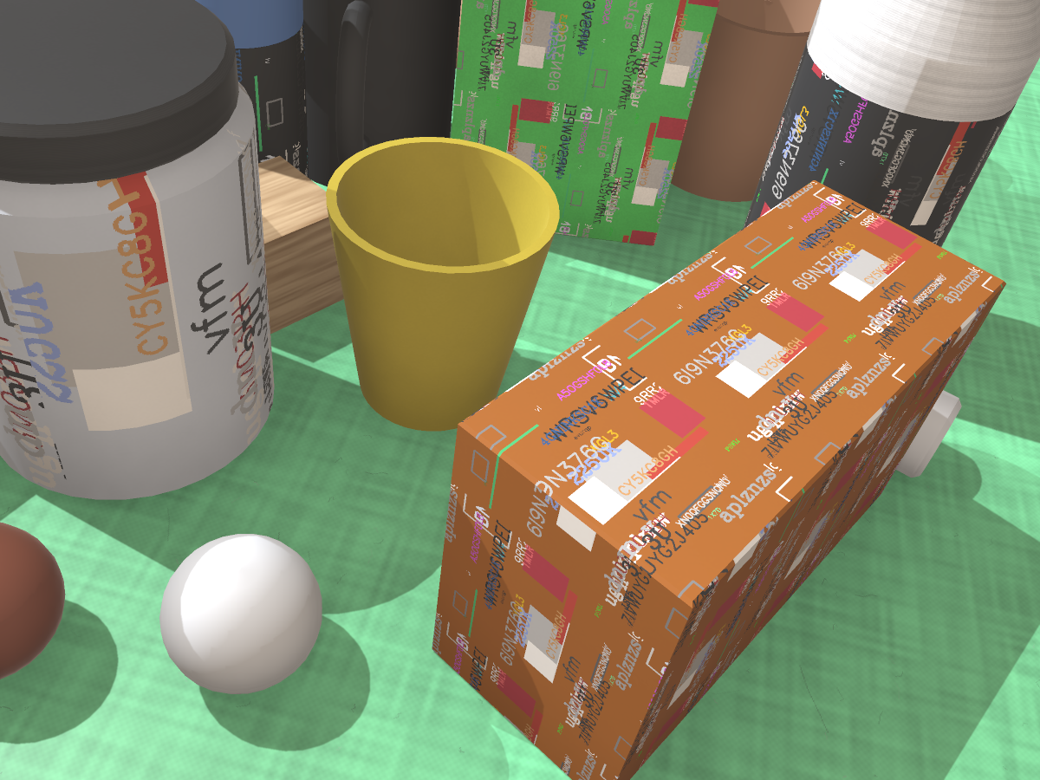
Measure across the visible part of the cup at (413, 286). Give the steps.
True size ≈ 6.1 cm
Opposite edges: (344, 299), (543, 262)
Apparent size = √((543 − 344)² + (299 − 262)²) = 202 px
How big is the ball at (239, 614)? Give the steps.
True size ≈ 3.8 cm
Opposite edges: (160, 614), (321, 614)
Apparent size = 321 − 160 = 161 px
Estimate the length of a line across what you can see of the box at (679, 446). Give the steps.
True size ≈ 17.4 cm
Opposite edges: (471, 684), (882, 217)
Apparent size = √((882 − 471)² + (684 − 217)²) = 622 px
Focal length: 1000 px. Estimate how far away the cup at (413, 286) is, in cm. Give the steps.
Depth = focal length × true size / apparent size = 1000 × 6.1 / 202 = 30.2 cm
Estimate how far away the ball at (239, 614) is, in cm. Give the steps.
Depth = focal length × true size / apparent size = 1000 × 3.8 / 161 = 23.6 cm
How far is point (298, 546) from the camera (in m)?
0.295
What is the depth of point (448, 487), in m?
0.318
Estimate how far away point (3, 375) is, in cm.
26.0
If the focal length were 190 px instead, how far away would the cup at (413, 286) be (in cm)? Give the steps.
Depth = focal length × true size / apparent size = 190 × 6.1 / 202 = 5.7 cm
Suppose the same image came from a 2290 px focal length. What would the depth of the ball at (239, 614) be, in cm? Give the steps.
Depth = focal length × true size / apparent size = 2290 × 3.8 / 161 = 54.0 cm
